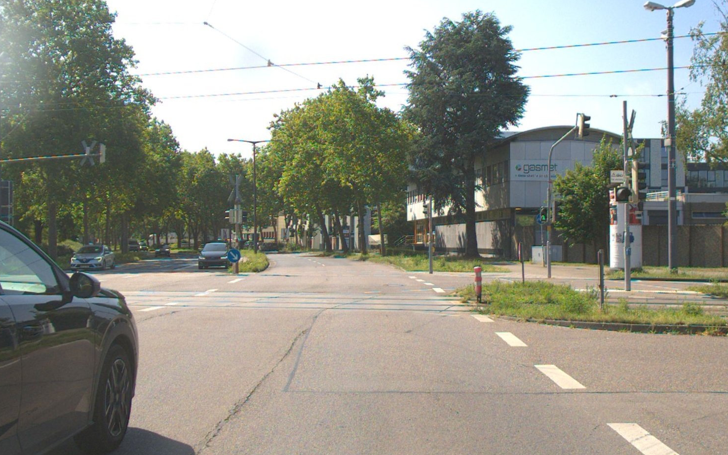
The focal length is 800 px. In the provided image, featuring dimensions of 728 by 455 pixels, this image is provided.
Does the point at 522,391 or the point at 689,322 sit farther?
the point at 689,322

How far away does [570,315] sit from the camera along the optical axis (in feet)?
43.9

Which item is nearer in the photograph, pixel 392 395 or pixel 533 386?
pixel 392 395

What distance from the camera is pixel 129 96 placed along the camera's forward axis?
186 ft

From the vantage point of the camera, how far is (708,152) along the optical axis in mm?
40210

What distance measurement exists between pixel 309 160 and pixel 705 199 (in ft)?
108

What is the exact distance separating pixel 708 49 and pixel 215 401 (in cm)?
3871

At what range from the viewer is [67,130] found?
48.7 meters

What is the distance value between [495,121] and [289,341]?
4852 centimetres

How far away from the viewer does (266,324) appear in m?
13.9

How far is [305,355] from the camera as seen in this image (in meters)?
10.3

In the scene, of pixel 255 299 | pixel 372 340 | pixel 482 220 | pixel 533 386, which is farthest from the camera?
pixel 482 220

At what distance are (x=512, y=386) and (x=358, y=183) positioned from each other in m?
61.1

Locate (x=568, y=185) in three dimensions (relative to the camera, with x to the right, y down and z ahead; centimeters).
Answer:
(1256, -247, 4851)

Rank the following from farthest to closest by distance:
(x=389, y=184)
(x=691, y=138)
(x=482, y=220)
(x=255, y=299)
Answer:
(x=482, y=220) → (x=389, y=184) → (x=691, y=138) → (x=255, y=299)

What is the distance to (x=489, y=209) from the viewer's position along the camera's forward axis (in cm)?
6482

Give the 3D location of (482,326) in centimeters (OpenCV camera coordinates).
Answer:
(199, 159, 1331)

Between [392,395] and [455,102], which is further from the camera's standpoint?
[455,102]

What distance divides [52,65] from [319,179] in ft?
104

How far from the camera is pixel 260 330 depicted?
13.1m

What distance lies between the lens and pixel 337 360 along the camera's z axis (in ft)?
32.7

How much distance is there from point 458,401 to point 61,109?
46.9 meters

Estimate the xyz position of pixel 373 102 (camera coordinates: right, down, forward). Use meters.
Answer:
(0.75, -8.70, 58.10)
